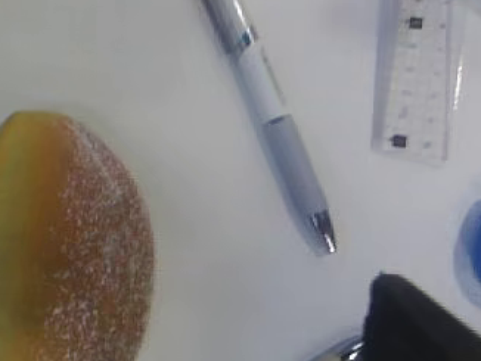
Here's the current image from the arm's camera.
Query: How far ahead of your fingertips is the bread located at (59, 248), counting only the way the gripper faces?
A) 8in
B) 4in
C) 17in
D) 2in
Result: B
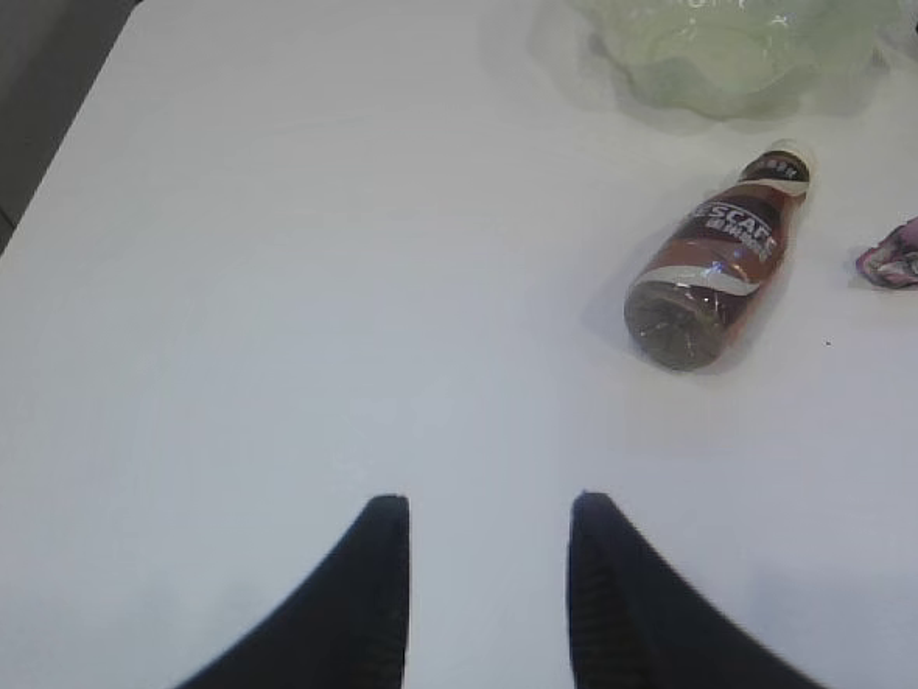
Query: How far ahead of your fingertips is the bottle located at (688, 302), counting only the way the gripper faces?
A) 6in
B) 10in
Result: B
